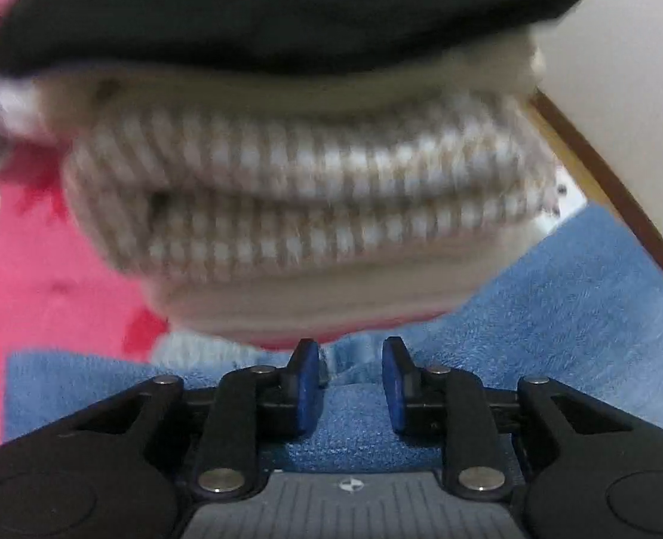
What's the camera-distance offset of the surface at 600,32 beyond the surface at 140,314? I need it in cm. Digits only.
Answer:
77.3
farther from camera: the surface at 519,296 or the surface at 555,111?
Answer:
surface at 555,111
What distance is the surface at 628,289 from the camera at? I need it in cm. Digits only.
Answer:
11.4
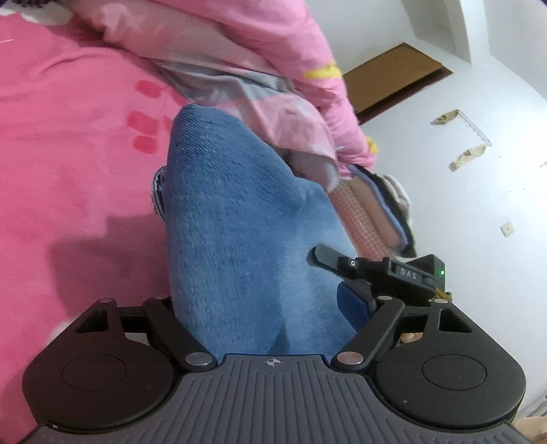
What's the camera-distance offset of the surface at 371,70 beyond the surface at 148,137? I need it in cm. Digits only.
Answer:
196.1
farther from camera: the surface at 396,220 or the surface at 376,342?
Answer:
surface at 396,220
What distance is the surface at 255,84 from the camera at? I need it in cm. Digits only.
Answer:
44.6
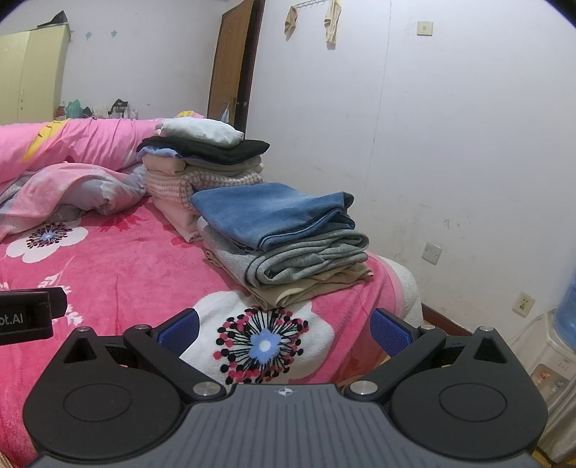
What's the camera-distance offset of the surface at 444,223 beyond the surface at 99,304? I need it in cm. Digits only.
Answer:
73.8
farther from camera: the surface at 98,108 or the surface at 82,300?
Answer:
surface at 98,108
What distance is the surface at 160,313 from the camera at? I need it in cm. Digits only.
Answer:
33.3
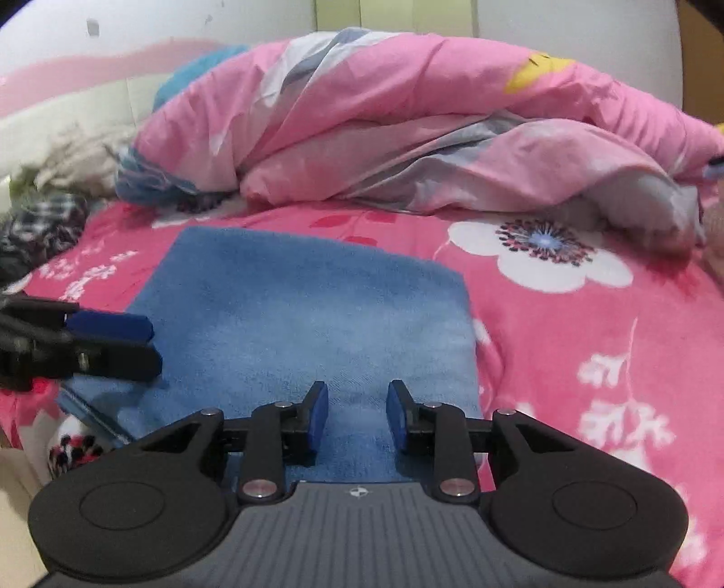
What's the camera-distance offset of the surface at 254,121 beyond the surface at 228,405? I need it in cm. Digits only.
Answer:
26.8
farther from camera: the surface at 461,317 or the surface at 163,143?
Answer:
surface at 163,143
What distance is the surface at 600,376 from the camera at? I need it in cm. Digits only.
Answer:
19.1
